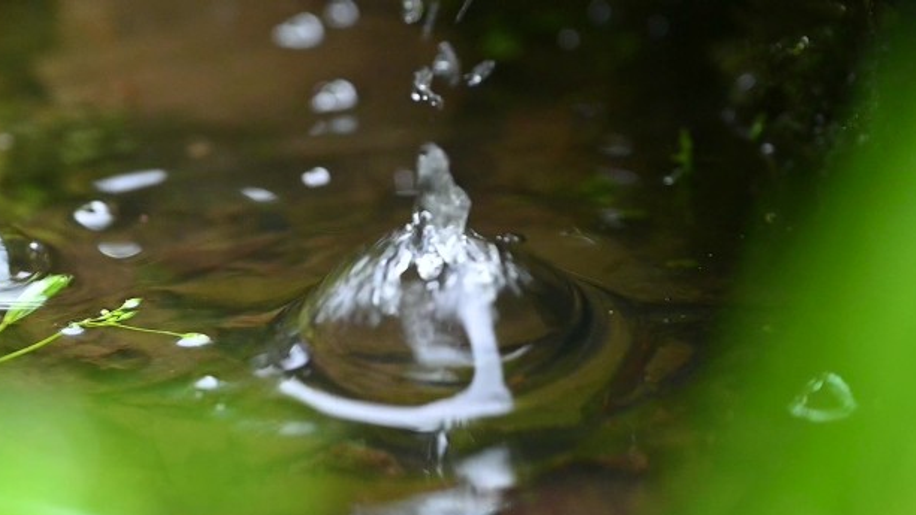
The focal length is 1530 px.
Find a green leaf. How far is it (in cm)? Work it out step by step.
Pixel: (36, 296)
Endpoints: (3, 320), (69, 275)
Apparent size = √((69 − 3)² + (320 − 275)²) = 80 px
Physical size ≈ 1.3 cm
Distance = focal length × physical size ÷ apparent size = 1530 × 1.3 ÷ 80 = 24.9 cm
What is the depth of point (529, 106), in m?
0.306
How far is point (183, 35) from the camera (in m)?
0.325
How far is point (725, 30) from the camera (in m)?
0.299
